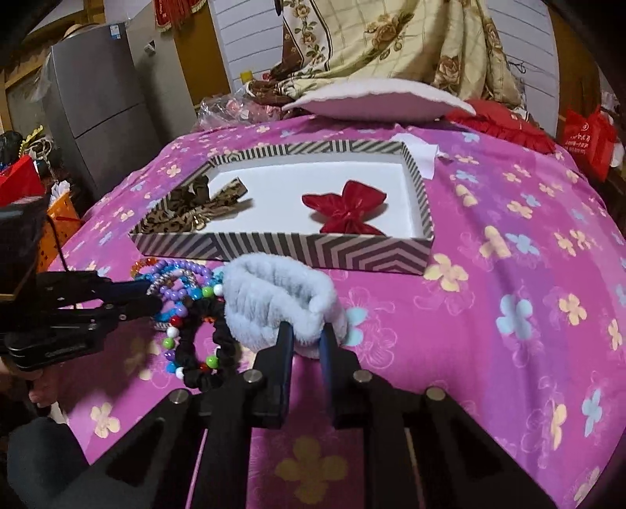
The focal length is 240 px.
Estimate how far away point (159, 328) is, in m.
0.177
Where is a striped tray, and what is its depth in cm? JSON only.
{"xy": [375, 253], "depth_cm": 16.8}
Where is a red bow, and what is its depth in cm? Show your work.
Location: (344, 211)
Opposite edges: (306, 205), (376, 207)
Size in pixels = sqrt((376 - 306)^2 + (207 - 205)^2) = 70 px
Actual size: about 6.9 cm
Depth = focal length * actual size / size in pixels = 240 * 6.9 / 70 = 23.7 cm
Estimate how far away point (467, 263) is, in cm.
17.1
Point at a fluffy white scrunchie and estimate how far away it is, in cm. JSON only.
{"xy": [268, 290], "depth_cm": 12.0}
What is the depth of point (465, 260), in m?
0.174
